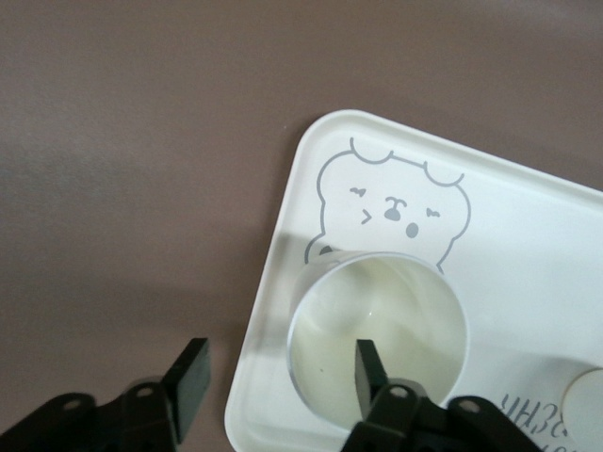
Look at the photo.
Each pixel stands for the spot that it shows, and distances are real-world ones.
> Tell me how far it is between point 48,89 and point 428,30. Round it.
9 in or so.
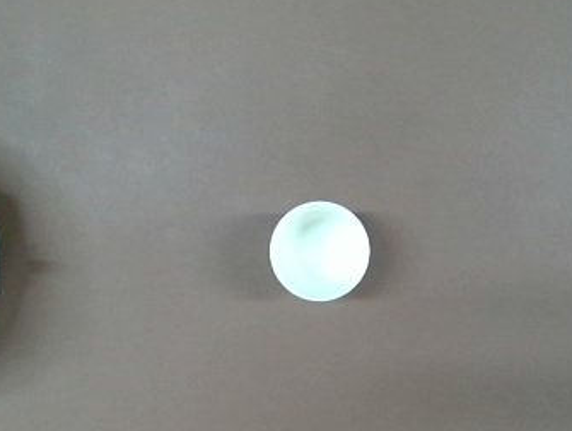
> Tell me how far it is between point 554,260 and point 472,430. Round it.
7 in or so.
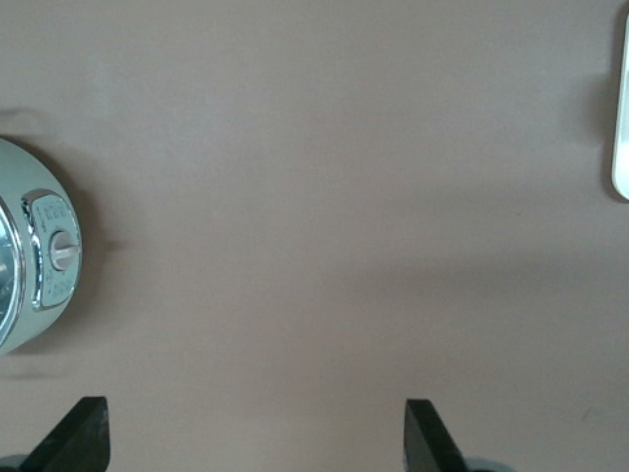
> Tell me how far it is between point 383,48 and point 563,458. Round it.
21 in or so.
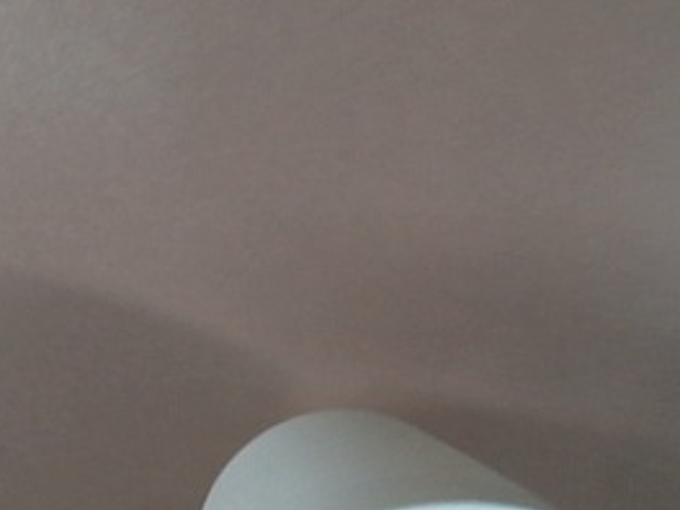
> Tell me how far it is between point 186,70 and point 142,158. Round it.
1 in or so.
